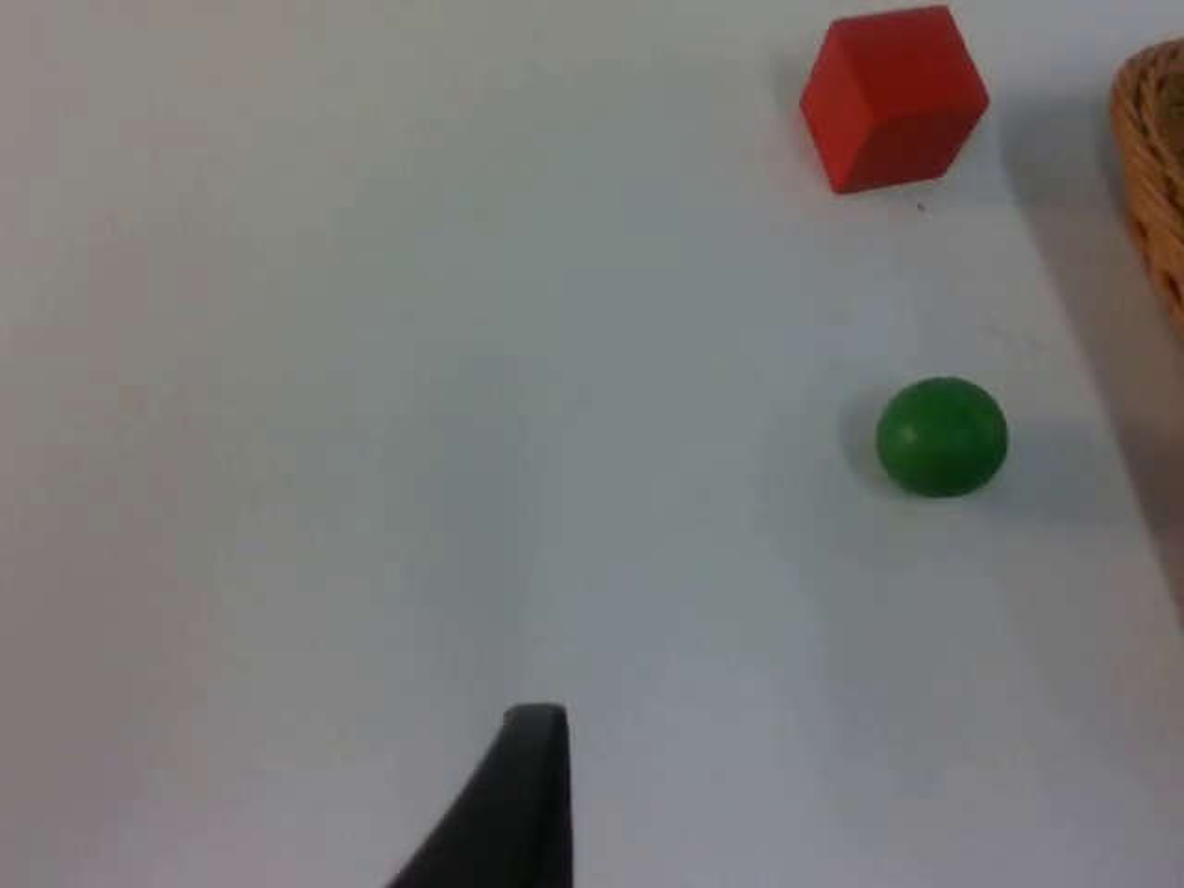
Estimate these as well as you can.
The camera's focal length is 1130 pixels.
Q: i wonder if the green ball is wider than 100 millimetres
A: No.
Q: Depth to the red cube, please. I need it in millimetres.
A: Somewhere near 424 millimetres.
